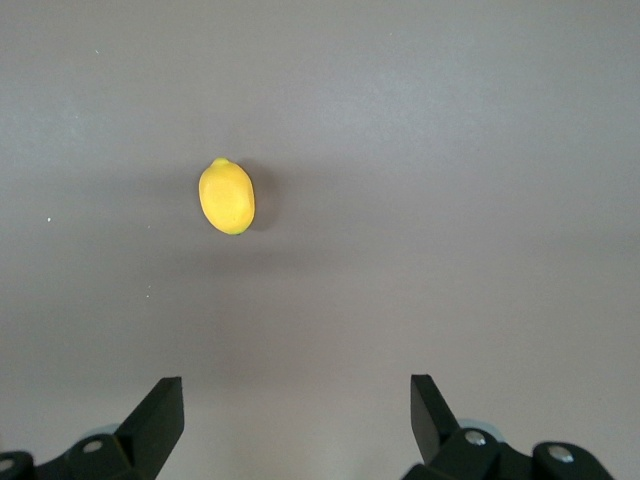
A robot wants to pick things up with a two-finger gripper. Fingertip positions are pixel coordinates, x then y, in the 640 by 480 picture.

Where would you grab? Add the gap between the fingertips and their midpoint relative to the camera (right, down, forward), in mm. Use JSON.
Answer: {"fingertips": [[198, 197], [264, 195]], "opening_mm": 80, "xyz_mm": [-110, -54, 464]}

